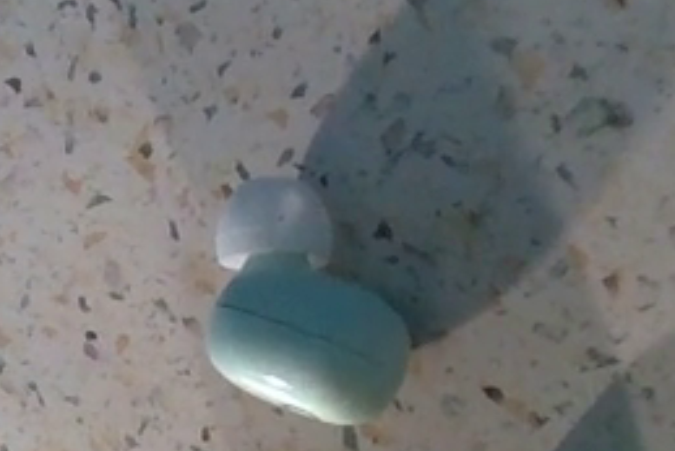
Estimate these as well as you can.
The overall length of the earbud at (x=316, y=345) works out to 26 mm.
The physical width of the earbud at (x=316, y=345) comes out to 15 mm.
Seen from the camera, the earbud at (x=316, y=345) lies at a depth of 98 mm.
